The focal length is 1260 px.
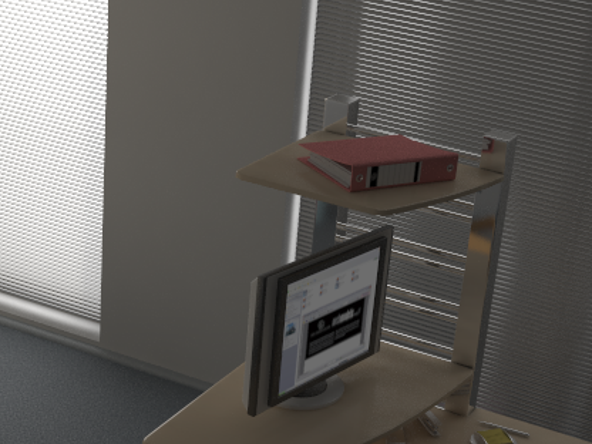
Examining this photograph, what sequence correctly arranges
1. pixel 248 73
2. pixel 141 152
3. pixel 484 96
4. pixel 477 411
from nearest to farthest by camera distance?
1. pixel 477 411
2. pixel 484 96
3. pixel 248 73
4. pixel 141 152

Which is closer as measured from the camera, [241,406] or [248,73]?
[241,406]

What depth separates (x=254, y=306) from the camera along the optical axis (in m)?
3.02

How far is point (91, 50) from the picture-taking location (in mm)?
4994

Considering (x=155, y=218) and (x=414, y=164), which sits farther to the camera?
(x=155, y=218)

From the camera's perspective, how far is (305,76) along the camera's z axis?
458 centimetres

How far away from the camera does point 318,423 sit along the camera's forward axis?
319 centimetres

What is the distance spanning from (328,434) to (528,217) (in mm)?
1494

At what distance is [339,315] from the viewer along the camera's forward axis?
3.25 meters

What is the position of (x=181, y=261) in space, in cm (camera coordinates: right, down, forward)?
(-44, 15, 500)

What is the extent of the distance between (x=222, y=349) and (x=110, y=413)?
0.50 m

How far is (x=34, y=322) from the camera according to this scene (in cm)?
546

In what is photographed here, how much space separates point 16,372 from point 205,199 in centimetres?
106

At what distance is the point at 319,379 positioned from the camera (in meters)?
3.26

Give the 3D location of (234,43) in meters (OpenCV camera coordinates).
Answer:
(-0.22, -0.64, 4.60)

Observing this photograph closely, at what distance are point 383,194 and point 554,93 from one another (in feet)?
4.24

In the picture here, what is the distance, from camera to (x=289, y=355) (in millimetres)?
3126

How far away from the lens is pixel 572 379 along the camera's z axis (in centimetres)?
442

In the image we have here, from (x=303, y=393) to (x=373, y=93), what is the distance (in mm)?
1495

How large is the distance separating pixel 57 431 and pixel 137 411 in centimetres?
32

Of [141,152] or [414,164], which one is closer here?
[414,164]

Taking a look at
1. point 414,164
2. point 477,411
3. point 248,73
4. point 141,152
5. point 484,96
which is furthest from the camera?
point 141,152

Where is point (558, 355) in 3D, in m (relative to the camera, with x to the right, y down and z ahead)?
(0.93, 0.47, 4.42)
